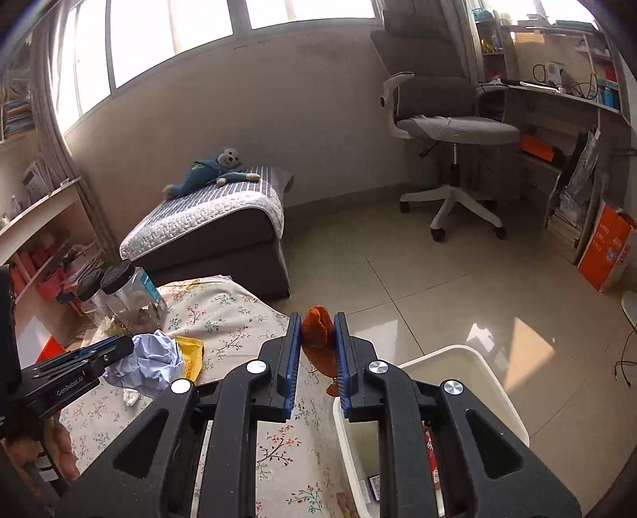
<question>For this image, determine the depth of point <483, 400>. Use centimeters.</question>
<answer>Roughly 25.1 centimeters from the viewpoint.</answer>
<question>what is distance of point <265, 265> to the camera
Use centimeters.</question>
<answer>76.1 centimeters.</answer>
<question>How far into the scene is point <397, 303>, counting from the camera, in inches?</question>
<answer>Point <397, 303> sits about 29.4 inches away.</answer>
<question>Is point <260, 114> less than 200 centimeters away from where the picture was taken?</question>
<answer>yes</answer>
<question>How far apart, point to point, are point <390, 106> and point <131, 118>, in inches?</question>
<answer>Estimated: 52.6 inches.</answer>
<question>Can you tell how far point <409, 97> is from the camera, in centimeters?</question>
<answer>Around 87.6 centimeters.</answer>
